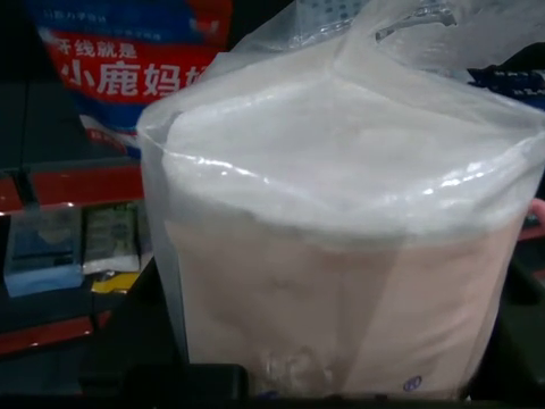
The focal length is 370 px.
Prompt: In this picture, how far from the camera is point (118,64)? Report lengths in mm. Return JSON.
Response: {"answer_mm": 327}

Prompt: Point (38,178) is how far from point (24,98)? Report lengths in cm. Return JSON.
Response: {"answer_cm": 11.7}

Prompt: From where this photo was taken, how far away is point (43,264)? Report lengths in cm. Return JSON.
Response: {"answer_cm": 69.0}

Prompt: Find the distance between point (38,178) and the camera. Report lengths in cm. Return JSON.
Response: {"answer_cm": 38.1}

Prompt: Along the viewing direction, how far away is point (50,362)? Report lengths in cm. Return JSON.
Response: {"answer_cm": 100.1}

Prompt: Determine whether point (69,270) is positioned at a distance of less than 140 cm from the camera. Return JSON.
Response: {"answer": true}

